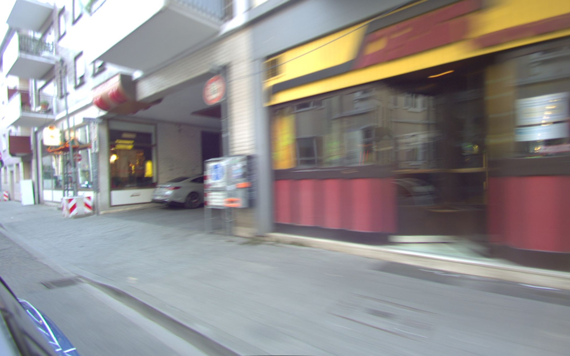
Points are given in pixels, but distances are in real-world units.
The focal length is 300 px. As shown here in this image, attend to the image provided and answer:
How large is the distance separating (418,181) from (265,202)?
2908 millimetres

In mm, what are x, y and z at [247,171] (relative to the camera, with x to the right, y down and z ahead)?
(-654, -95, 5826)

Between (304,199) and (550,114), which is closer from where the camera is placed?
(550,114)

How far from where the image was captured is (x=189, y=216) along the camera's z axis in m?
9.86

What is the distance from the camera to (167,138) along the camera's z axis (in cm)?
1398

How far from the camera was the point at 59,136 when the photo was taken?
1479 cm

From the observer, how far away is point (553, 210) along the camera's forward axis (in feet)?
10.8

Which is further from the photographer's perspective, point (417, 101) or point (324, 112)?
point (324, 112)

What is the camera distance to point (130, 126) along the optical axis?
12.9m

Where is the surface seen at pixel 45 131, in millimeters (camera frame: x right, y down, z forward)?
(-11331, -2125, 14306)

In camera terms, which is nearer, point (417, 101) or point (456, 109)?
point (456, 109)

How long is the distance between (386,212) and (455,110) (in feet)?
6.02

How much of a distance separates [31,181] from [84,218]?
12.8 metres

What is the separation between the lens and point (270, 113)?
5.93m

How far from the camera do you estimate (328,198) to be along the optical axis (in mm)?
5090

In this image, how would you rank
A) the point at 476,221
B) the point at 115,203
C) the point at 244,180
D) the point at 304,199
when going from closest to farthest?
1. the point at 476,221
2. the point at 304,199
3. the point at 244,180
4. the point at 115,203

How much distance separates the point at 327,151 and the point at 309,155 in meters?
0.43

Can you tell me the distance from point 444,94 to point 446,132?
0.65 m

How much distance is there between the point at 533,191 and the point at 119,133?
13.7 meters

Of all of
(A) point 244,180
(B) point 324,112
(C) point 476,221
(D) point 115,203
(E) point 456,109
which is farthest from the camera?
(D) point 115,203

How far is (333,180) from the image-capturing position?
5.05 metres

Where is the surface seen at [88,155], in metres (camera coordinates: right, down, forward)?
(-8.76, -0.96, 13.47)

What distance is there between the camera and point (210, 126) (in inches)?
626
